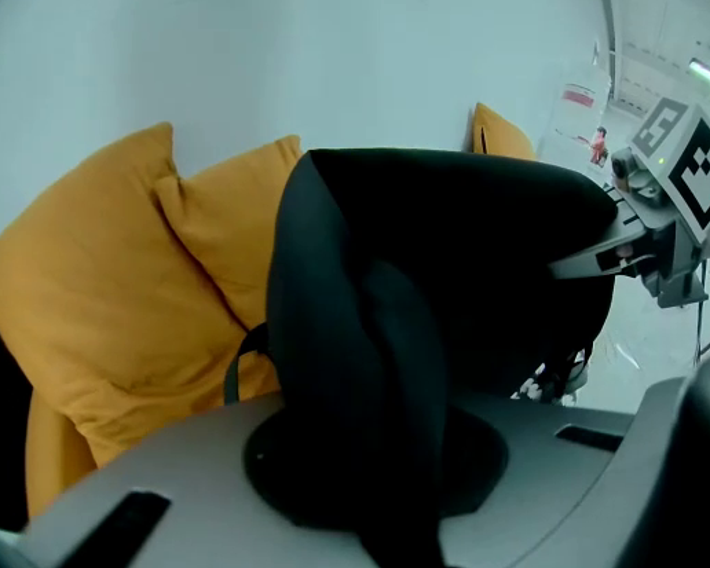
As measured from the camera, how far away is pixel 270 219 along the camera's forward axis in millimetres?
224

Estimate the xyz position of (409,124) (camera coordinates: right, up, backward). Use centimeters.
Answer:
(12.4, 37.2, -39.7)

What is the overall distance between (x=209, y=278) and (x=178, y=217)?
0.260 ft

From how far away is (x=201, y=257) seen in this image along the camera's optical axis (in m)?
0.203

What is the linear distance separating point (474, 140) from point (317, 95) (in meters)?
0.501

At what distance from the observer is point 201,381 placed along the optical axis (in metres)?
0.213

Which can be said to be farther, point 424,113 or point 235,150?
point 424,113

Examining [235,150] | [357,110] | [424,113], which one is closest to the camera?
[235,150]

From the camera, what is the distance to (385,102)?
13.28 inches

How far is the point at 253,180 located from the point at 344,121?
0.247m

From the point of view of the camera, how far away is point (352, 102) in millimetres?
311

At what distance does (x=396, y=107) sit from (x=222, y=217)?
41.8 cm

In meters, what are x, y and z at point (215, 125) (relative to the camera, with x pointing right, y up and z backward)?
(-0.213, 0.234, -0.231)

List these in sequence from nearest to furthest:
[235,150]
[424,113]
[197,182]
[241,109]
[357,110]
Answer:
[197,182]
[241,109]
[235,150]
[357,110]
[424,113]

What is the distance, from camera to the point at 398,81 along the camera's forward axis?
0.315m

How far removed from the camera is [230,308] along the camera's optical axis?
249 mm

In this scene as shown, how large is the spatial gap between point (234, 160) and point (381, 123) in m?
0.324

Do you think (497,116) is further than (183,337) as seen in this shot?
Yes

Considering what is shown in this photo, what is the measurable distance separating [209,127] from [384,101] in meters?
0.329

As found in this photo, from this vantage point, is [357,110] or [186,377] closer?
[186,377]

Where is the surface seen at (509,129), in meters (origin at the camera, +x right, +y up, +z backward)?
(0.475, 0.474, -0.449)

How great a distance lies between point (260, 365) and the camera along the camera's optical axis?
0.282m

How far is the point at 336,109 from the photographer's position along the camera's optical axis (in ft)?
1.006
